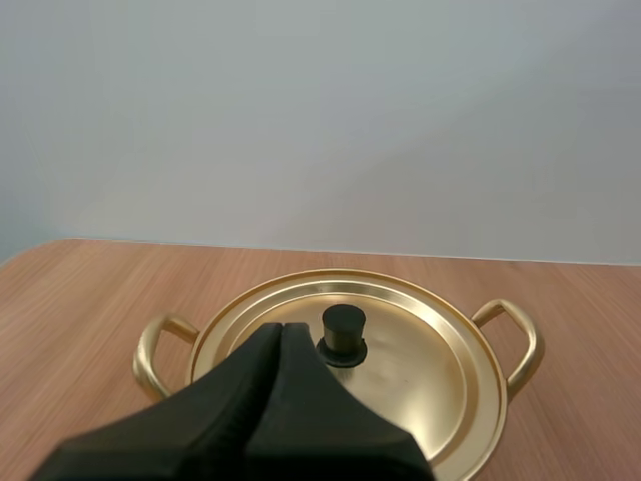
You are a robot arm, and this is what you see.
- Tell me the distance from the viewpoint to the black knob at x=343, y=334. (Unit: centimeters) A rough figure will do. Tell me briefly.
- The camera sees the black knob at x=343, y=334 at a depth of 20 cm.
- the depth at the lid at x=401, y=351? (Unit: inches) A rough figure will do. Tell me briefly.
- The distance from the camera to the lid at x=401, y=351 is 9 in.
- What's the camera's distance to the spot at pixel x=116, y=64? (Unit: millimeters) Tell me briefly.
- In camera coordinates, the spot at pixel x=116, y=64 has a depth of 353 mm.
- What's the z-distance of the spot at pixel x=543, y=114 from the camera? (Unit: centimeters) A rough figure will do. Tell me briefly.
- The spot at pixel x=543, y=114 lies at roughly 37 cm from the camera.
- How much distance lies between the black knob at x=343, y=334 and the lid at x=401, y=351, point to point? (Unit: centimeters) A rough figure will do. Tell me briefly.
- distance from the black knob at x=343, y=334 to the lid at x=401, y=351 is roughly 4 cm
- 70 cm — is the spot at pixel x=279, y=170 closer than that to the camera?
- yes
